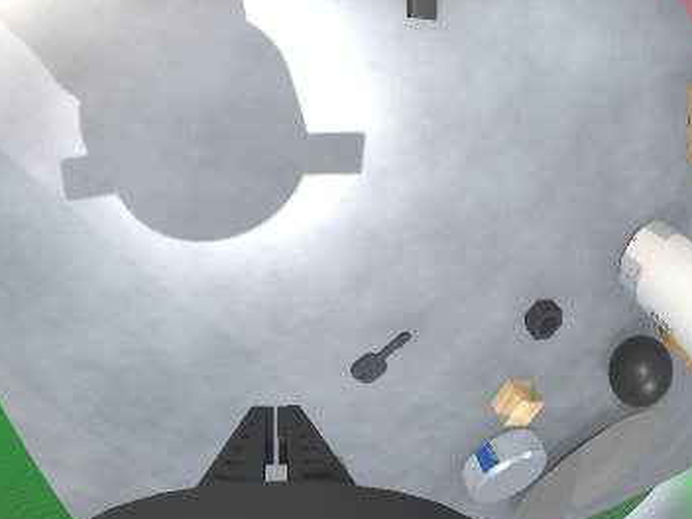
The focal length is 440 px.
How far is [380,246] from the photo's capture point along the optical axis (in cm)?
24.2

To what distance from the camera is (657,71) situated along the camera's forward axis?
228 millimetres

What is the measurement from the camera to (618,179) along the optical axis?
0.26 meters

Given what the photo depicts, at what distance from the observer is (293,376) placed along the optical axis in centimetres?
27.4

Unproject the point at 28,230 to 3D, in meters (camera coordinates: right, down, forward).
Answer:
(-0.158, -0.020, 0.181)

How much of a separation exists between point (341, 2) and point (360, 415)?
0.27 metres

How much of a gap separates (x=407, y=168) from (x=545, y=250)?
12.1cm

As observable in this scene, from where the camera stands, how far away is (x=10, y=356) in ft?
0.69

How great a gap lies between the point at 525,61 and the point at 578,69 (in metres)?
0.04

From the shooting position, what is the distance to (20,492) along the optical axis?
4.887 feet

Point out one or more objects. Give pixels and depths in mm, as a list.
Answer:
- cube (518,402): 316 mm
- nut (539,313): 290 mm
- ball (641,370): 311 mm
- key (376,362): 282 mm

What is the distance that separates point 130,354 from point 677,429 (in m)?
0.80

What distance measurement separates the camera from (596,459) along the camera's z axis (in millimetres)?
486

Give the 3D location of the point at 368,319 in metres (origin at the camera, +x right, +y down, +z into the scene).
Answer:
(0.014, 0.036, 0.266)

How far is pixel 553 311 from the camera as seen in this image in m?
0.29
